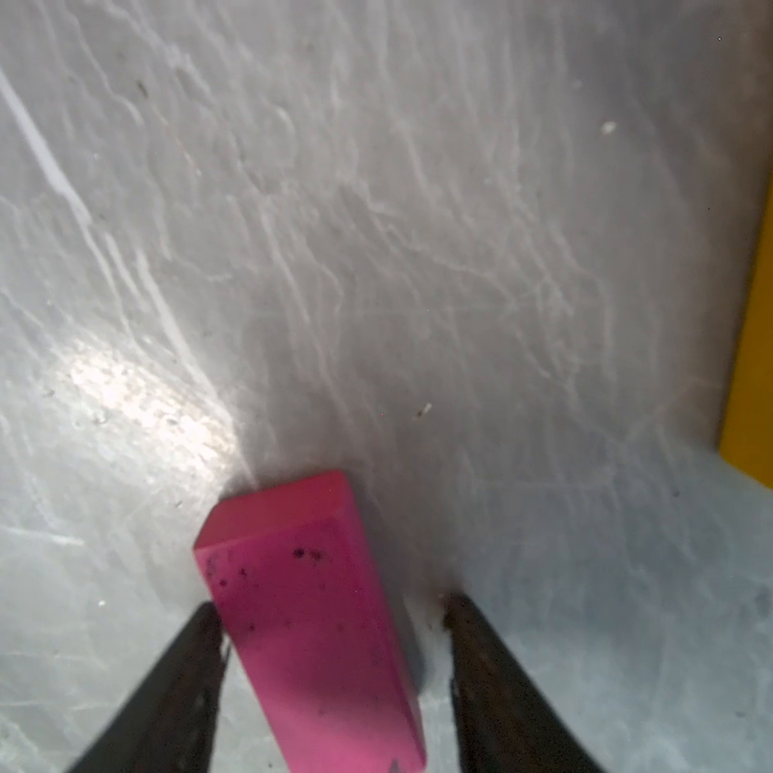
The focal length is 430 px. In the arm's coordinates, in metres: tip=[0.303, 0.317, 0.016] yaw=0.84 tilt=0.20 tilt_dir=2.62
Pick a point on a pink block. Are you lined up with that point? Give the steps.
Pink block: at (321, 669)
Spot straight below the gripper: (340, 624)
Gap right in the picture ~ -0.003 m
Gap up in the picture ~ 0.003 m
Picture right, in the arm's axes = (cos(yaw), sin(yaw)) = (cos(0.84), sin(0.84)) = (0.667, 0.745)
Picture up, in the arm's axes = (-sin(yaw), cos(yaw)) = (-0.745, 0.667)
Move = gap right * picture right + gap up * picture up = -0.003 * (0.667, 0.745) + 0.003 * (-0.745, 0.667) = (-0.004, 0.000) m
Goal = tip + move = (0.303, 0.317) + (-0.004, 0.000) = (0.299, 0.317) m
Length of the move = sqrt((-0.004)**2 + 0.000**2) = 0.004 m
Lined up (within 0.02 m)? 0.004 < 0.02, so yes
